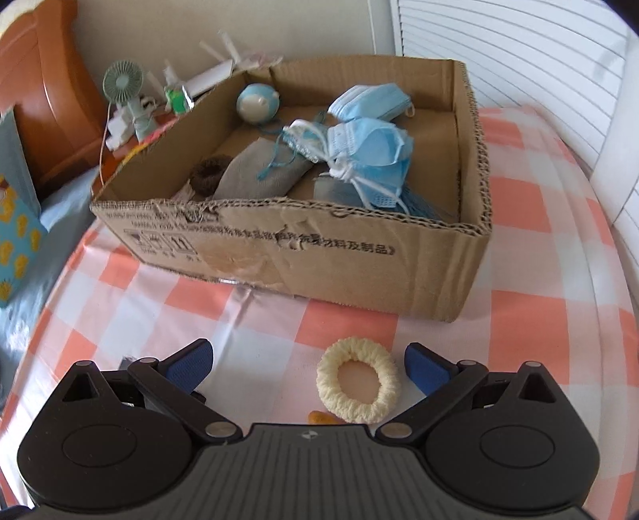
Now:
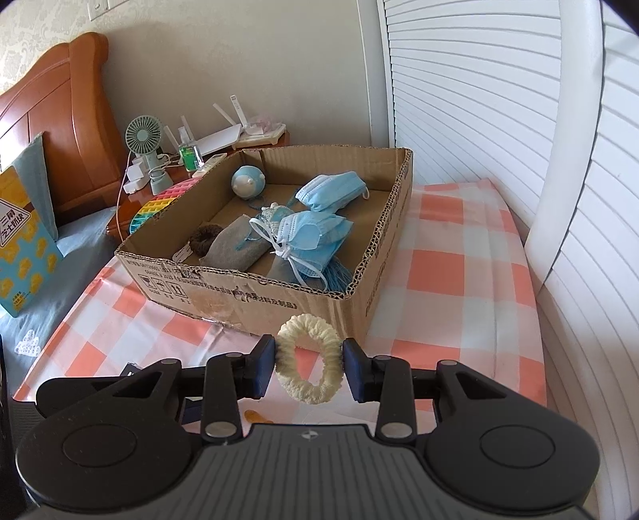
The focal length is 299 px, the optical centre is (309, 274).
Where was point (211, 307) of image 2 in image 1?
[235, 263]
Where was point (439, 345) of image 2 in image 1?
[542, 296]
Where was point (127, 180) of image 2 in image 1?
[109, 135]
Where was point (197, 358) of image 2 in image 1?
[220, 338]
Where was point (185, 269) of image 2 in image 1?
[192, 209]
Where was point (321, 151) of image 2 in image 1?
[348, 62]
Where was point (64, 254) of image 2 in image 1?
[48, 228]
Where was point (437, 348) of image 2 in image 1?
[540, 300]
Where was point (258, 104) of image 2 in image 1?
[250, 38]
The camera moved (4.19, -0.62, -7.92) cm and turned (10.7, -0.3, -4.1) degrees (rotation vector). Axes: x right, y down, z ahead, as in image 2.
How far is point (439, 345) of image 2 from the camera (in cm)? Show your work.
In image 1: (542, 296)
Lens distortion: too large to triangulate
Estimated depth ≈ 21.8 cm
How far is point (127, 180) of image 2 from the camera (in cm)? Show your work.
In image 1: (109, 135)
Lens distortion: too large to triangulate
Estimated depth ≈ 75.9 cm
